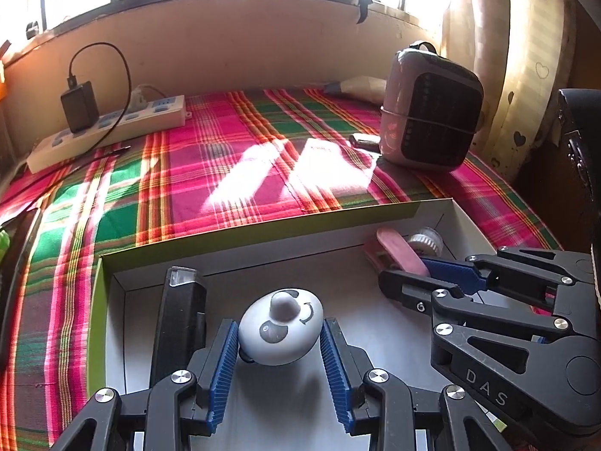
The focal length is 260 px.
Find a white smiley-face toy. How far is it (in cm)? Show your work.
Location: (281, 326)
Edges: (239, 327), (321, 327)
Span in the image = 321 − 239 = 82 px
True span ≈ 3.6 cm
Depth = focal length × true span / span in the image = 260 × 3.6 / 82 = 11.4 cm
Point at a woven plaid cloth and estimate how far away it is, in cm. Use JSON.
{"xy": [202, 182], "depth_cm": 21.3}
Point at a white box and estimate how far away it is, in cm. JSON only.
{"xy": [369, 220], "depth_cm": 15.8}
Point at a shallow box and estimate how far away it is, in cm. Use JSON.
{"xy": [279, 229], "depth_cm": 14.2}
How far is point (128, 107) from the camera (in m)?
0.276
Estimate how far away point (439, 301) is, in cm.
10.1
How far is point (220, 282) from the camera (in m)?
0.151
